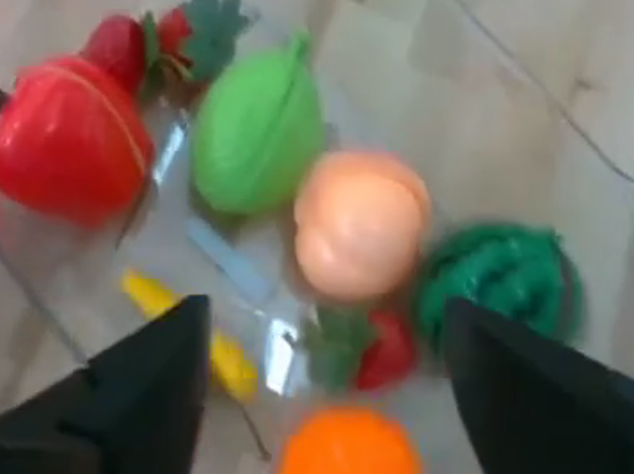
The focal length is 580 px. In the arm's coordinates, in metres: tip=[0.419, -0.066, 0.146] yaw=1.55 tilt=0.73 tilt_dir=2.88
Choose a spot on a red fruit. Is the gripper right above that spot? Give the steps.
Red fruit: at (388, 363)
Where the gripper would land: (234, 380)
Gap right in the image ≈ 0.054 m
Gap up in the image ≈ 0.005 m
Image right, in the arm's axes = (cos(yaw), sin(yaw)) = (cos(1.55), sin(1.55)) = (0.021, 1.000)
Image up, in the arm's axes = (-sin(yaw), cos(yaw)) = (-1.000, 0.021)
Move = gap right × image right + gap up × image up = 0.054 × (0.021, 1.000) + 0.005 × (-1.000, 0.021) = (-0.004, 0.054) m
Goal = tip + move = (0.419, -0.066) + (-0.004, 0.054) = (0.415, -0.012) m
Distance to move = √((-0.004)² + 0.054²) = 0.054 m
Lined up (within 0.02 m)? 0.054 ≥ 0.02, so no
